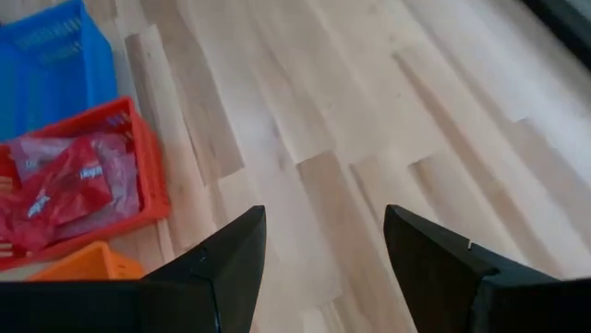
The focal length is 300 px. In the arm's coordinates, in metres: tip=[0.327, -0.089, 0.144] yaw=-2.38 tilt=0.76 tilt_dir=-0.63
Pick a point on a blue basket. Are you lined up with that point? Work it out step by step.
Blue basket: pixel (58, 81)
Where the gripper would land if lowered straight down: (344, 258)
Error right in the image ≈ -0.333 m
Error up in the image ≈ 0.207 m
Image right, in the arm's axes = (cos(yaw), sin(yaw)) = (cos(-2.38), sin(-2.38)) = (-0.724, -0.690)
Image up, in the arm's axes = (-sin(yaw), cos(yaw)) = (0.690, -0.724)
Move = error right × image right + error up × image up = -0.333 × (-0.724, -0.690) + 0.207 × (0.690, -0.724) = (0.384, 0.080) m
New position = tip + move = (0.327, -0.089) + (0.384, 0.080) = (0.711, -0.009) m
Length of the move = √(0.384² + 0.080²) = 0.392 m
Lined up (within 0.02 m)? 0.392 ≥ 0.02, so no
